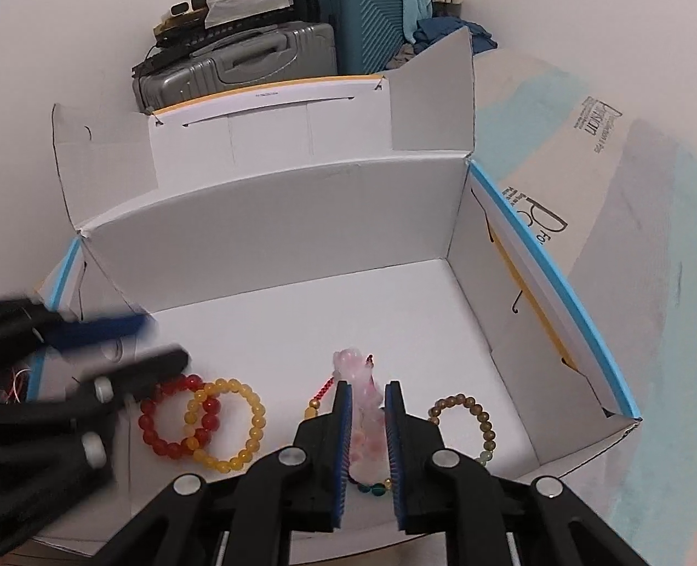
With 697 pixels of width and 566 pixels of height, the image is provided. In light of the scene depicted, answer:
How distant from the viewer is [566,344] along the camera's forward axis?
0.168 m

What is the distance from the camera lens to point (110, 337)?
153mm

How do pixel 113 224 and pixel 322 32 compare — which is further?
pixel 322 32

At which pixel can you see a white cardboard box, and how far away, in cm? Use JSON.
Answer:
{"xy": [279, 249], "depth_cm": 28.7}

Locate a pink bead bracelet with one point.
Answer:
(360, 381)

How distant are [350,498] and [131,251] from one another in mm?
262

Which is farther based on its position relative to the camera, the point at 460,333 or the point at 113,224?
the point at 460,333

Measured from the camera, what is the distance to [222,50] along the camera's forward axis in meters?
0.536

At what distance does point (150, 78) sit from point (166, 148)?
0.289 m

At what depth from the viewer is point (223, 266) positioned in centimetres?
28.6

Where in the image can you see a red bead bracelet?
(169,419)

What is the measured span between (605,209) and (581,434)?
41.3 cm

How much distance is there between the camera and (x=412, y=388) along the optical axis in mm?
252

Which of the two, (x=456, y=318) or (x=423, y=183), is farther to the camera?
(x=456, y=318)

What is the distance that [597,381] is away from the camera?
0.466 ft

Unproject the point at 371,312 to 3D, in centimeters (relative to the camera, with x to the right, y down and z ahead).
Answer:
(2.0, 2.6, 29.9)

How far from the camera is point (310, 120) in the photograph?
1.399ft

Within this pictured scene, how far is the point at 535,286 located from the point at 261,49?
0.698 metres

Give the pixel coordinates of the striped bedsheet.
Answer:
(661, 281)

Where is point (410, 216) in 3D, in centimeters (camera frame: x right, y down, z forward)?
(5.4, -5.9, 28.9)

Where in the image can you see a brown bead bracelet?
(464, 419)

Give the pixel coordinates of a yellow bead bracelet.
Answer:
[234,423]

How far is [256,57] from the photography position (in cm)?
57.5
